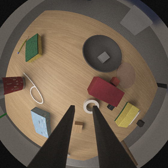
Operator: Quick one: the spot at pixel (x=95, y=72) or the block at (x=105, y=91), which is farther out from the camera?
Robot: The spot at pixel (x=95, y=72).
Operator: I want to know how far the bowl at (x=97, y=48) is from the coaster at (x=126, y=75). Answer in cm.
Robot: 13.5 centimetres.
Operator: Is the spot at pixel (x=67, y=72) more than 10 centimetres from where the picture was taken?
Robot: Yes.
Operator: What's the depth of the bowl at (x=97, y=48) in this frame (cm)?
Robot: 17.7 centimetres.
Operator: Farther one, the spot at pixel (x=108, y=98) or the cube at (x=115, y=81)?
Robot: The cube at (x=115, y=81).
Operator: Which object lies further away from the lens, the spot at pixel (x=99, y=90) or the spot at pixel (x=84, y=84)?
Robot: The spot at pixel (x=84, y=84).
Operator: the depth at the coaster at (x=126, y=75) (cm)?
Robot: 18.9 centimetres.
